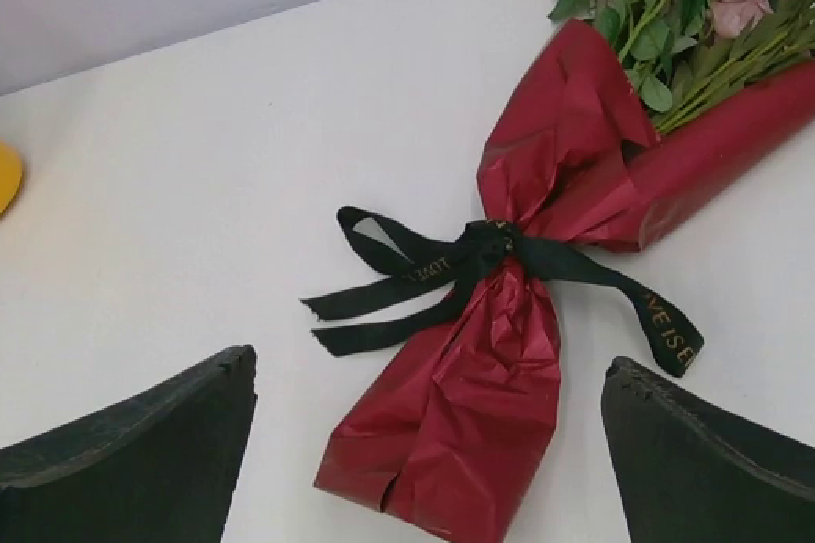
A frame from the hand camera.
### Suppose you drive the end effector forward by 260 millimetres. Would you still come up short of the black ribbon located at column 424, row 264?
No

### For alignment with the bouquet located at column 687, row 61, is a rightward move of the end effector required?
Yes

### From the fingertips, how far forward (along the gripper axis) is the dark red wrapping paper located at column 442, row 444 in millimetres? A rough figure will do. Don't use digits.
Sixty-five millimetres

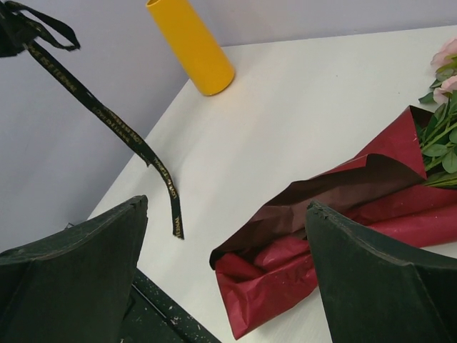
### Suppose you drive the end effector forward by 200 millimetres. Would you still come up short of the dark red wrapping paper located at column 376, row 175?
No

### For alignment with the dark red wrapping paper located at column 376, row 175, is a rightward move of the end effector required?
Yes

